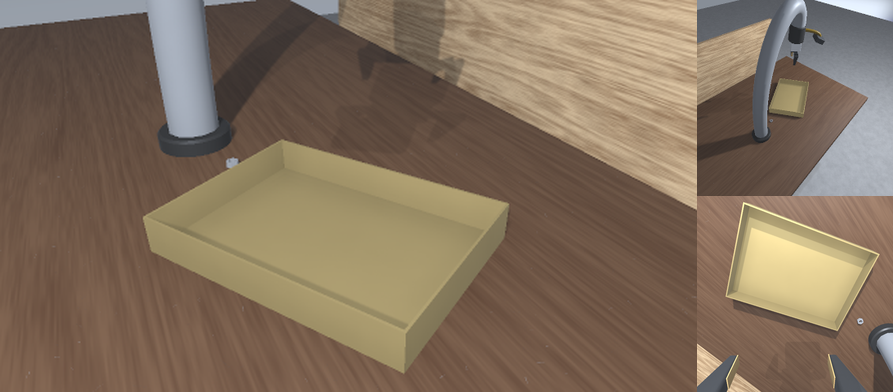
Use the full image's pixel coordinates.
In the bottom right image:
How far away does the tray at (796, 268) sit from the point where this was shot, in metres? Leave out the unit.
0.372
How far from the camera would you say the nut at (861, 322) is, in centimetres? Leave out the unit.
42.3
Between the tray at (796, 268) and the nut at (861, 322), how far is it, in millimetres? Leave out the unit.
212
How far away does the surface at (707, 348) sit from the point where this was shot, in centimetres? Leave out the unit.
48.4
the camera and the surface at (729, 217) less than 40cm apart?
yes
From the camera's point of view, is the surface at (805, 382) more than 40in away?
no
